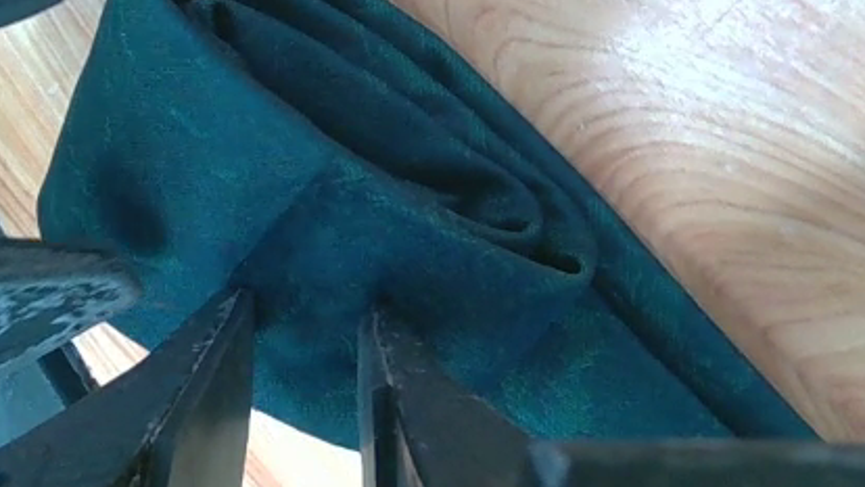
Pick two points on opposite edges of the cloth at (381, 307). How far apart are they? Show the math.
True size ≈ 6.6 cm
Opposite edges: (297, 425), (519, 116)
Size in the image = √((519 - 297)² + (425 - 116)²) = 380 px
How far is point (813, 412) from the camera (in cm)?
13.5
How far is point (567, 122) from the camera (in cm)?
14.9
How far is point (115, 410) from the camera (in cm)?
9.4
